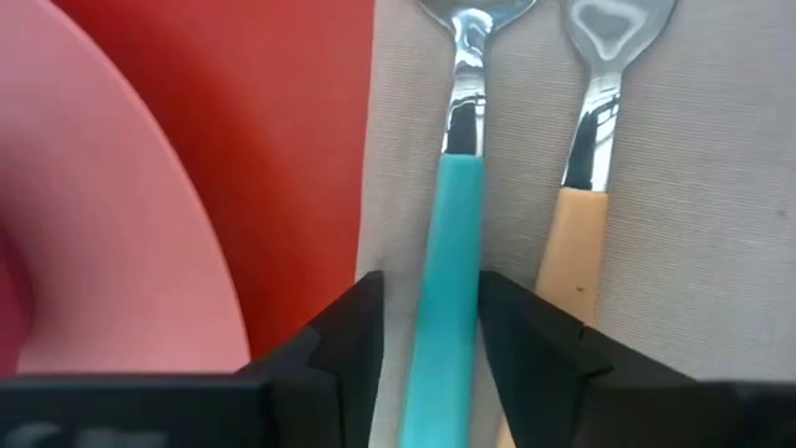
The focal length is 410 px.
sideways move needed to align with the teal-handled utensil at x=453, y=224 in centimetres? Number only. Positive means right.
0.2
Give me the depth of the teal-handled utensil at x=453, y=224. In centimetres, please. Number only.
9.4
